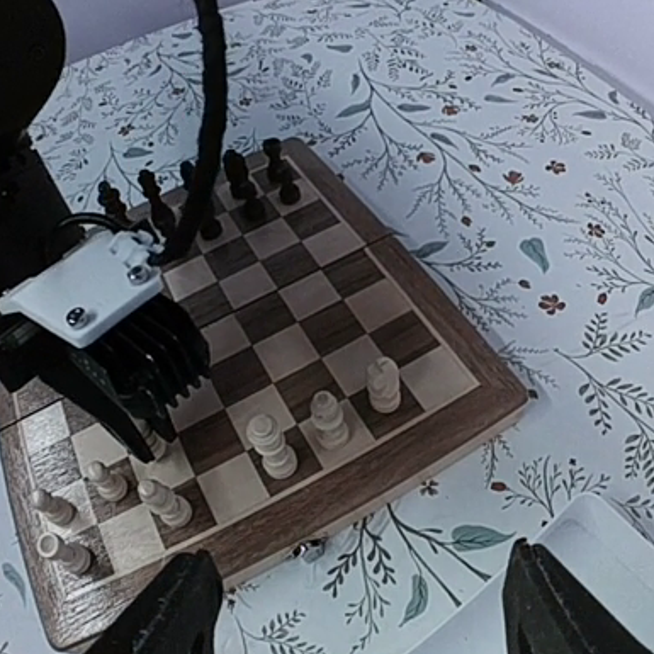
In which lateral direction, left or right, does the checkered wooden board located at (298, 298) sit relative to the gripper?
left

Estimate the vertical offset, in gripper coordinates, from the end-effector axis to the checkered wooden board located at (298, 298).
Down by 7.3 centimeters

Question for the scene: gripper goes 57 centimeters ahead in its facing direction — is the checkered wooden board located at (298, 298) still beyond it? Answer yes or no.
No

